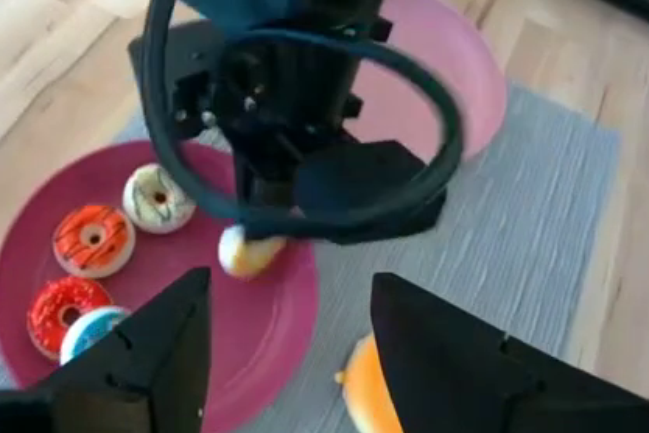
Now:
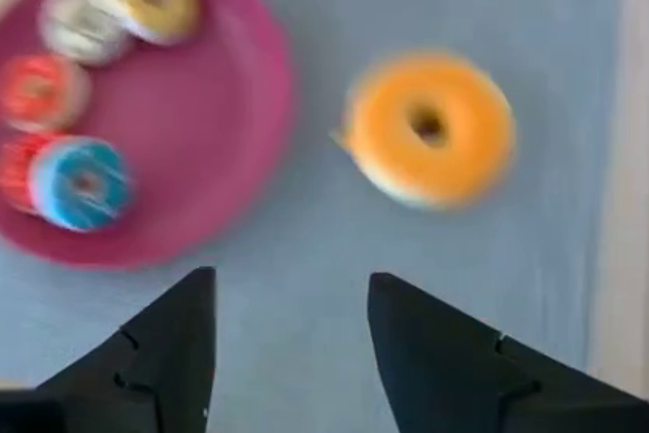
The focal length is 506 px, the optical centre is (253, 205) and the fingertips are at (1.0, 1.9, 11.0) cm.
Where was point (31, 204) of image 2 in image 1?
[54, 349]
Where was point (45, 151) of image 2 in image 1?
[82, 304]
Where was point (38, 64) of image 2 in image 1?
[101, 214]
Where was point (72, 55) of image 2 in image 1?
[133, 215]
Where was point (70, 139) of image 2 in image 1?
[103, 296]
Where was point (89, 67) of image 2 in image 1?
[139, 230]
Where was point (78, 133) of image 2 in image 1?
[110, 291]
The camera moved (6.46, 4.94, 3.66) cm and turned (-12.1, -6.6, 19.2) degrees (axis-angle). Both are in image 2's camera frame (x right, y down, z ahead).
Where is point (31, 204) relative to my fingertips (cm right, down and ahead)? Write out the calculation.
Same point in image 1: (54, 349)
Lens distortion: small
Without the rotation = (54, 349) rotated by (12.1, 6.6, -19.2) degrees = (161, 281)
Parallax in x = 161 - 31 = 130 px
Pixels from centre = 161 - 253 = -92 px
Depth = (focal length * move right - pixels from centre * move ahead) / parallax = (506 * 6.46 - (-92) * 3.66) / 130 = (3268.76 - (-336.72)) / 130 = 3605.48 / 130 = 27.7 cm
Right of the camera = (x - centre x) * depth / focal length = (31 - 253) * 27.7 / 506 = -12.2 cm
Down from the camera = (y - centre y) * depth / focal length = (204 - 205) * 27.7 / 506 = -0.1 cm
Offset = (right, down, depth) - fingertips = (-12.2, -0.1, 27.7) - (1.0, 1.9, 11.0) = (-13.2, -2.0, 16.7) cm
Is that point where the fingertips would close? no
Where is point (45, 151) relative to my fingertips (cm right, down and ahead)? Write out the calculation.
Same point in image 1: (82, 304)
Lens distortion: small
Without the rotation = (82, 304) rotated by (12.1, 6.6, -19.2) degrees = (170, 235)
Parallax in x = 170 - 45 = 125 px
Pixels from centre = 170 - 253 = -83 px
Depth = (focal length * move right - pixels from centre * move ahead) / parallax = (506 * 6.46 - (-83) * 3.66) / 125 = (3268.76 - (-303.78)) / 125 = 3572.54 / 125 = 28.6 cm
Right of the camera = (x - centre x) * depth / focal length = (45 - 253) * 28.6 / 506 = -11.8 cm
Down from the camera = (y - centre y) * depth / focal length = (151 - 205) * 28.6 / 506 = -3.1 cm
Offset = (right, down, depth) - fingertips = (-11.8, -3.1, 28.6) - (1.0, 1.9, 11.0) = (-12.8, -5.0, 17.6) cm
Is that point where the fingertips would close? no
